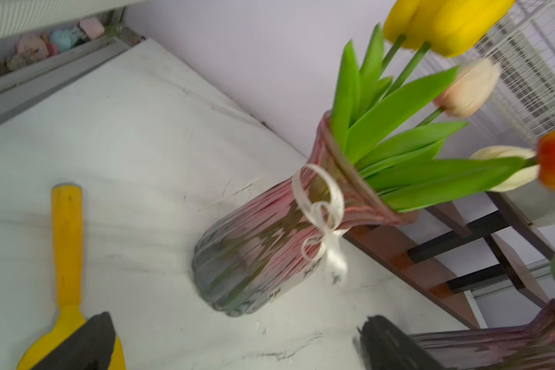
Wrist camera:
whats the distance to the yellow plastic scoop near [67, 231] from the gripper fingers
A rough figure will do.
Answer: 20 cm
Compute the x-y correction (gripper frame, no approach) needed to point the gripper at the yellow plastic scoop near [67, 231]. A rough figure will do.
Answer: left 15 cm, down 5 cm
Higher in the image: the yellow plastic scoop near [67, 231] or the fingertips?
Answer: the yellow plastic scoop near [67, 231]
